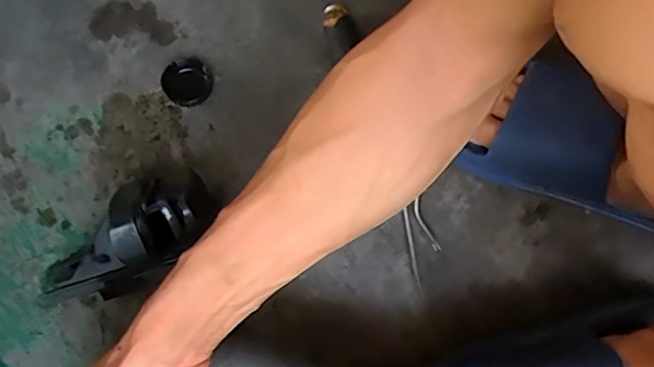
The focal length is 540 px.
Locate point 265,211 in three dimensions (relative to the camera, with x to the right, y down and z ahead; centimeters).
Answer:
(-3.6, 1.6, 31.4)

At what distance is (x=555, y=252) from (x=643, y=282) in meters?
0.082

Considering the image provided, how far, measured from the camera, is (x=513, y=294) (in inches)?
18.80

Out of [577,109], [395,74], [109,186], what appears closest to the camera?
[395,74]

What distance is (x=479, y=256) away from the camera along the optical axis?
1.598 ft

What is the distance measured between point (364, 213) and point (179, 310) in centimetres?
12.3

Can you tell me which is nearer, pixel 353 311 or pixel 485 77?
pixel 485 77

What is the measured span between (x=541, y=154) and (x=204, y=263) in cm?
29.0

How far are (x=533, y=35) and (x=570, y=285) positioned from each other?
0.281m

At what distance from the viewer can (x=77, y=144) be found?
0.489 metres

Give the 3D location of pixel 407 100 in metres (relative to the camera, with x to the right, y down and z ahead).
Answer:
(0.044, -0.046, 0.295)

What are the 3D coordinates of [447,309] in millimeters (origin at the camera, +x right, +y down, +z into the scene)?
(106, 111, 474)

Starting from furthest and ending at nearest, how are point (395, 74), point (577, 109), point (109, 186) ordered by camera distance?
point (109, 186)
point (577, 109)
point (395, 74)

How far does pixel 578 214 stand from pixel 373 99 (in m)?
0.296

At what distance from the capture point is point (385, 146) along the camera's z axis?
0.996 ft

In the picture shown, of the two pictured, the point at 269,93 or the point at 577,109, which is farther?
the point at 269,93

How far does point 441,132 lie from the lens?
12.14 inches

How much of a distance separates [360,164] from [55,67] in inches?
13.95

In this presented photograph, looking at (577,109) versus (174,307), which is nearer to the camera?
(174,307)

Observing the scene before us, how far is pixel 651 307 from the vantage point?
44.6cm

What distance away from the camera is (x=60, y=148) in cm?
48.8

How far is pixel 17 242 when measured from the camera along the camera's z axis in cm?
46.1

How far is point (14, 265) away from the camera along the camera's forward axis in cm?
45.6
